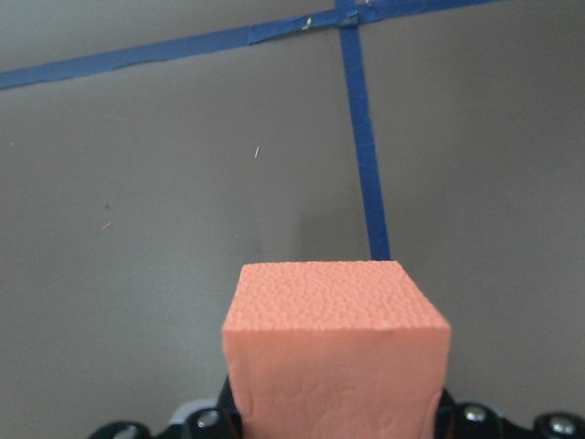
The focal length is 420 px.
Q1. Checking: how far is the spot at 553,166 from my camera right now?
1: 69.5 centimetres 2: 38.3 centimetres 3: 21.1 centimetres
A1. 3

Q2. Which is at a greater distance from the camera, the spot at 7,133 or the spot at 387,295?
1: the spot at 387,295 2: the spot at 7,133
A2. 2

Q3. Depth reading at the spot at 303,278?
1: 88.9 centimetres 2: 26.1 centimetres 3: 48.2 centimetres 4: 14.2 centimetres
A3. 4

Q4. How far off is the spot at 65,279 from whoever took this picture?
1: 22.5 centimetres 2: 12.1 centimetres
A4. 1

Q5. From the viewpoint of this shot, is the spot at 101,144 under 47 centimetres away?
1: Yes 2: No
A5. 1

Q6. From this vantage point, how far off is the spot at 446,415?
1: 6.9 centimetres 2: 10.9 centimetres 3: 17.2 centimetres
A6. 2

Q7. Based on this photo, what's the distance between the spot at 65,279 and the spot at 446,415?
1: 19.9 centimetres 2: 4.5 centimetres 3: 42.1 centimetres 4: 9.4 centimetres
A7. 1

